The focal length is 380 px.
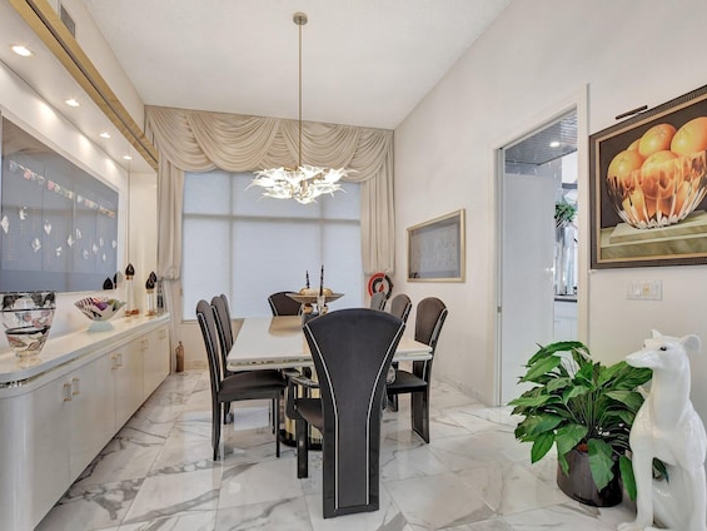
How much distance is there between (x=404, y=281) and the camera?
5.08 m

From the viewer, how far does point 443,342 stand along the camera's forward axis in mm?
4127

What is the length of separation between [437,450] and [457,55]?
3511 millimetres

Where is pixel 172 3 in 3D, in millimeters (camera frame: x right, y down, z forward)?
(-1413, -2043, 2977)

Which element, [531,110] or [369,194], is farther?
[369,194]

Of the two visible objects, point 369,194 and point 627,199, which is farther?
point 369,194

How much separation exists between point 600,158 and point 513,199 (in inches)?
42.8

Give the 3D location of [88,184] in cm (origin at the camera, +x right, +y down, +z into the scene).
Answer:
(-211, -64, 304)

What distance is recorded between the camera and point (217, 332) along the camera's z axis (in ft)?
8.32

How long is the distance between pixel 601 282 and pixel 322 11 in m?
2.86

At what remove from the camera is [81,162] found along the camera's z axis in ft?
9.82

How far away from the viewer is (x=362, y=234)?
5297 mm

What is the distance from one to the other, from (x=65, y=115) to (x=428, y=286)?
12.0 feet

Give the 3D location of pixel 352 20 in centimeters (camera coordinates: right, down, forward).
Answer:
(-1, -204, 319)

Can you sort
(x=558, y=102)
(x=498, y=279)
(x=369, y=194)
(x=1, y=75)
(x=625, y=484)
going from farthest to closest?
(x=369, y=194) > (x=498, y=279) > (x=558, y=102) > (x=1, y=75) > (x=625, y=484)

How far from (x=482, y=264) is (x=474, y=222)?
0.41 metres

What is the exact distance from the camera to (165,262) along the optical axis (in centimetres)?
461

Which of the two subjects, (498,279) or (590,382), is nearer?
(590,382)

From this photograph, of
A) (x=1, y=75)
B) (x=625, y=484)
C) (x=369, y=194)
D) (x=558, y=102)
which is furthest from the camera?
(x=369, y=194)

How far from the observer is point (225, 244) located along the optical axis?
194 inches

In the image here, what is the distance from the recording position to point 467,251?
3642 millimetres

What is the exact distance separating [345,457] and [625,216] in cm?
193

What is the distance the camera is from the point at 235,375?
8.72 ft
